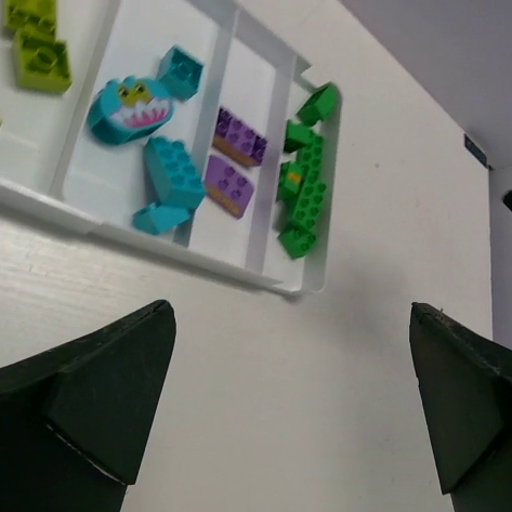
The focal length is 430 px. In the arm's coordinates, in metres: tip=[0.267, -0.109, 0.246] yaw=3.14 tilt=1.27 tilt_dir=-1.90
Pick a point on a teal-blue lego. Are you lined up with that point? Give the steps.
Teal-blue lego: pixel (180, 70)
Going straight down, the gripper lands at: (68, 341)
Offset right in the picture ≈ 0.051 m
Offset up in the picture ≈ 0.239 m
Picture right, in the arm's axes = (cos(yaw), sin(yaw)) = (cos(3.14), sin(3.14)) = (-1.000, 0.002)
Picture up, in the arm's axes = (-sin(yaw), cos(yaw)) = (-0.002, -1.000)
Move = offset right * picture right + offset up * picture up = 0.051 * (-1.000, 0.002) + 0.239 * (-0.002, -1.000) = (-0.051, -0.239) m
Goal = tip + move = (0.267, -0.109) + (-0.051, -0.239) = (0.216, -0.348) m
Length of the move = sqrt((-0.051)^2 + (-0.239)^2) = 0.244 m
Lined up (within 0.02 m)? 0.244 >= 0.02, so no
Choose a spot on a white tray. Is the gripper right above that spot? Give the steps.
White tray: pixel (43, 167)
Going straight down, the gripper lands at: (68, 341)
Offset right in the picture ≈ -0.034 m
Offset up in the picture ≈ 0.125 m
Picture right, in the arm's axes = (cos(yaw), sin(yaw)) = (cos(3.14), sin(3.14)) = (-1.000, 0.002)
Picture up, in the arm's axes = (-sin(yaw), cos(yaw)) = (-0.002, -1.000)
Move = offset right * picture right + offset up * picture up = -0.034 * (-1.000, 0.002) + 0.125 * (-0.002, -1.000) = (0.034, -0.125) m
Goal = tip + move = (0.267, -0.109) + (0.034, -0.125) = (0.301, -0.234) m
Length of the move = sqrt(0.034^2 + (-0.125)^2) = 0.130 m
Lined up (within 0.02 m)? 0.130 >= 0.02, so no
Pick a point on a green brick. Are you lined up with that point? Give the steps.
Green brick: pixel (40, 58)
Going straight down, the gripper lands at: (68, 341)
Offset right in the picture ≈ -0.052 m
Offset up in the picture ≈ 0.197 m
Picture right, in the arm's axes = (cos(yaw), sin(yaw)) = (cos(3.14), sin(3.14)) = (-1.000, 0.002)
Picture up, in the arm's axes = (-sin(yaw), cos(yaw)) = (-0.002, -1.000)
Move = offset right * picture right + offset up * picture up = -0.052 * (-1.000, 0.002) + 0.197 * (-0.002, -1.000) = (0.052, -0.197) m
Goal = tip + move = (0.267, -0.109) + (0.052, -0.197) = (0.319, -0.306) m
Length of the move = sqrt(0.052^2 + (-0.197)^2) = 0.204 m
Lined up (within 0.02 m)? 0.204 >= 0.02, so no
